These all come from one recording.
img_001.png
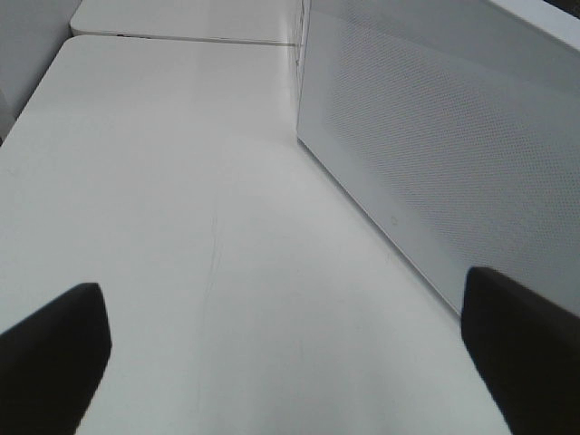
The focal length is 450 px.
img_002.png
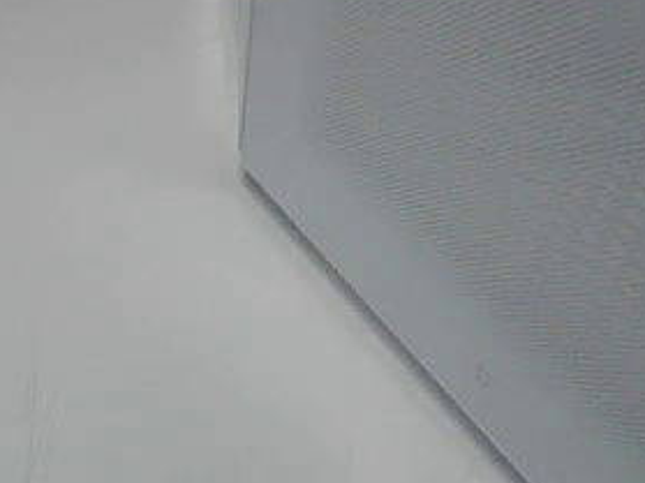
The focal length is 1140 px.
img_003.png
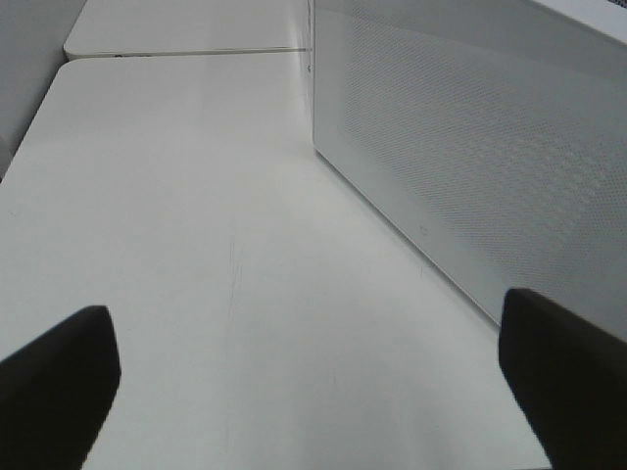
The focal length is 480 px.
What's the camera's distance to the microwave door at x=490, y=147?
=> 31.6 cm.
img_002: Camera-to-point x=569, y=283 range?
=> 38.3 cm.
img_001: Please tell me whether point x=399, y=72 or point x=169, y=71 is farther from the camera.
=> Point x=169, y=71.
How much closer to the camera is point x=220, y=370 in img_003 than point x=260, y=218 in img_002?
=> 16.8 cm.
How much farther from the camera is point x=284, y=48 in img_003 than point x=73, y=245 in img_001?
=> 25.4 cm.
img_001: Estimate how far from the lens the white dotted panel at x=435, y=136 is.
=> 34.9 cm.
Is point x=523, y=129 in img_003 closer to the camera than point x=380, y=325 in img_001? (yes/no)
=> Yes.
